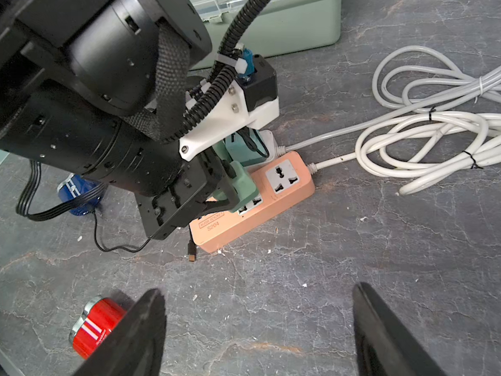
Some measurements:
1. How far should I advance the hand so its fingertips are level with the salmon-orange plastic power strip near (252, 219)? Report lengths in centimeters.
20.9 cm
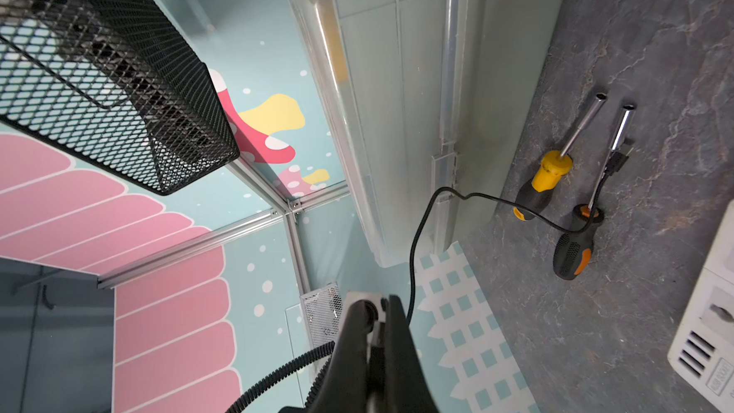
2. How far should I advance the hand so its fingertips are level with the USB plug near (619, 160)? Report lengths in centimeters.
15.2 cm
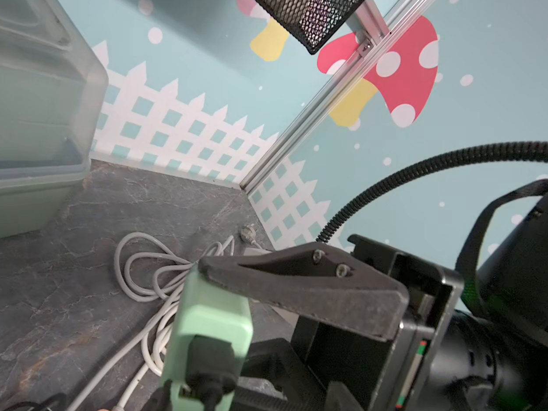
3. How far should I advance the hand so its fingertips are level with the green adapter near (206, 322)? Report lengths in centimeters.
1.6 cm
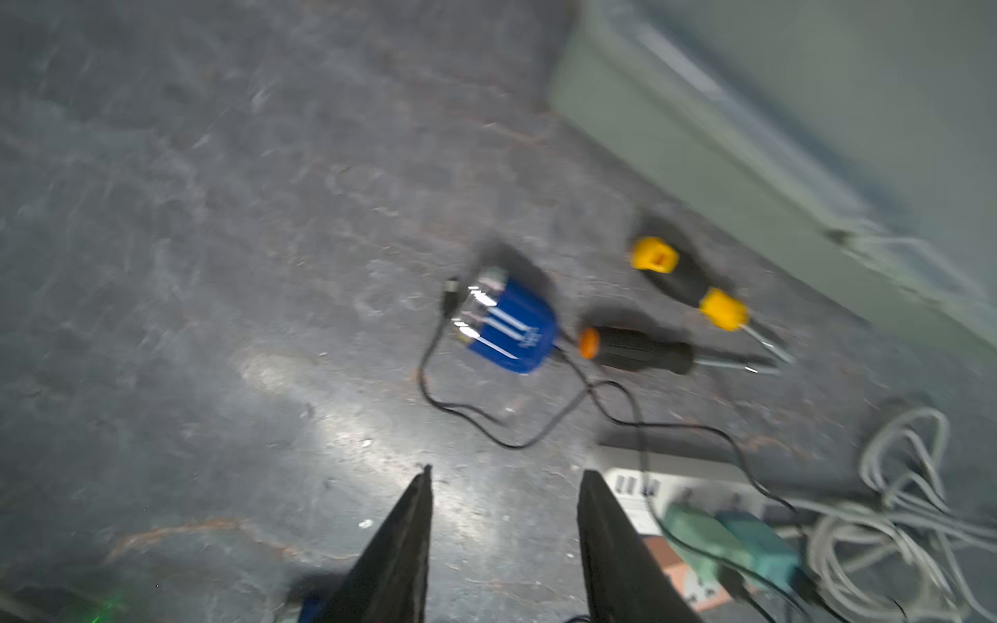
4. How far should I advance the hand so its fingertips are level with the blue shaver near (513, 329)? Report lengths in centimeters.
13.2 cm
